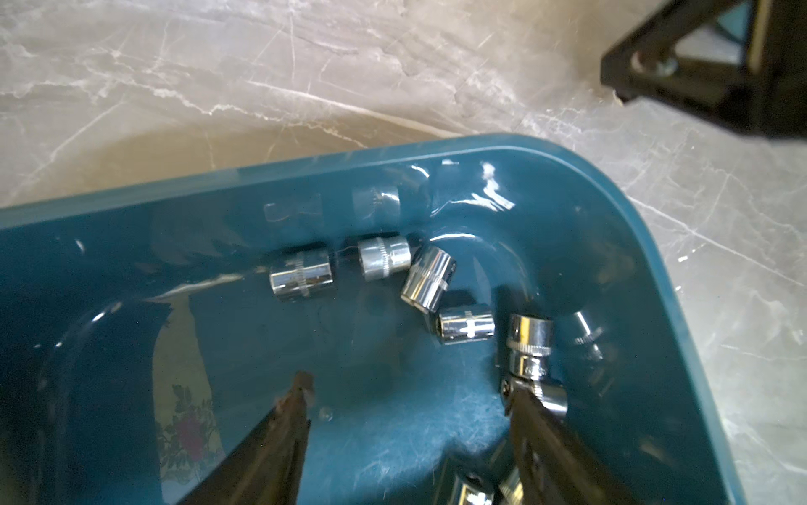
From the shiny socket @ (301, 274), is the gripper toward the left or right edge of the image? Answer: Right.
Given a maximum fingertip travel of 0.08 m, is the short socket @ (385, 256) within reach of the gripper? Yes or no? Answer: Yes.
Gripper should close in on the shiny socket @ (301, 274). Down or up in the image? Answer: Up.
